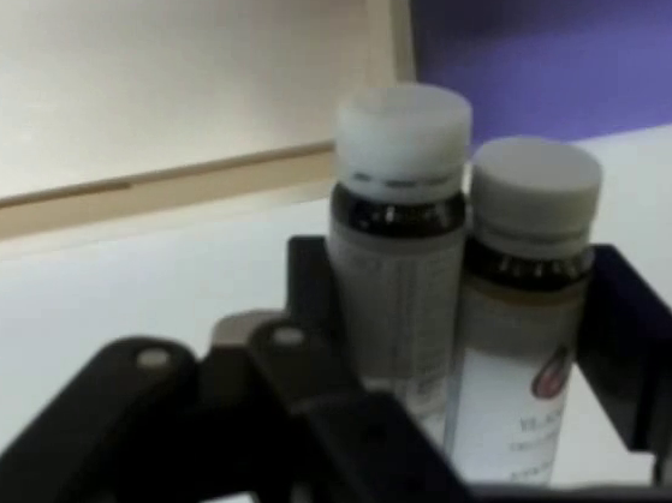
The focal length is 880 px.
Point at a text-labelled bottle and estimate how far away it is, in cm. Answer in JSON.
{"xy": [405, 123], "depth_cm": 14.2}
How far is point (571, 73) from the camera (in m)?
0.294
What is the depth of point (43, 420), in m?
0.104
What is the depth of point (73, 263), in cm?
28.6
